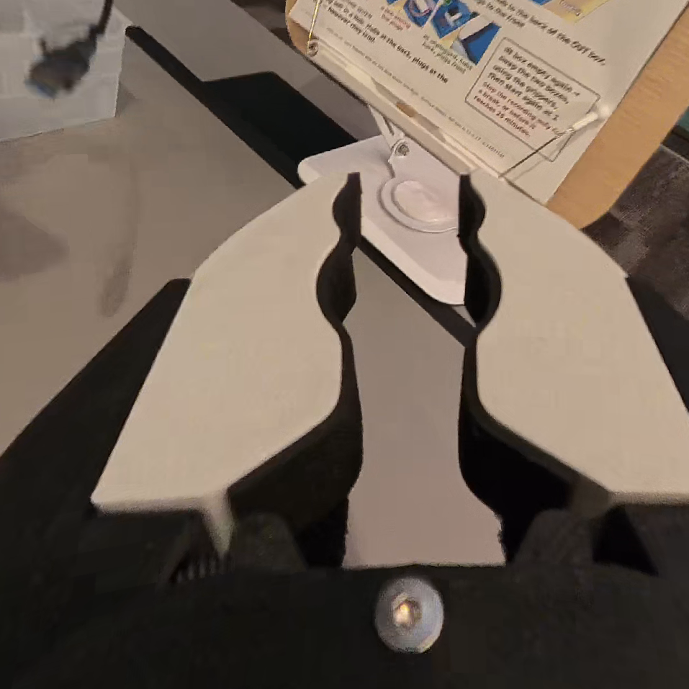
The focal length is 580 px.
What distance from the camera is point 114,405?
0.08m

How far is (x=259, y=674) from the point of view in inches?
2.17

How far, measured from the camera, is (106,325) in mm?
425

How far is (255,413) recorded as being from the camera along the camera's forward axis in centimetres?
7.8

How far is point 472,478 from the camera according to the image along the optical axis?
8.2 centimetres

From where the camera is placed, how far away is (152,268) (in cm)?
46.0

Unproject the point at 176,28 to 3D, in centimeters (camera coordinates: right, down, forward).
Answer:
(-21.1, -40.1, 68.9)

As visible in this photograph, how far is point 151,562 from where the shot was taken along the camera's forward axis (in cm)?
6.7

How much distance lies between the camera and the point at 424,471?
0.41m

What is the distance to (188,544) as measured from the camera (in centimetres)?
6.9

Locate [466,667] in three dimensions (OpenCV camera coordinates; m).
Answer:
(0.011, 0.025, 0.053)

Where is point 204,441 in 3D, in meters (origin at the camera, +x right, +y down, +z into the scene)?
(-0.016, 0.010, 0.076)
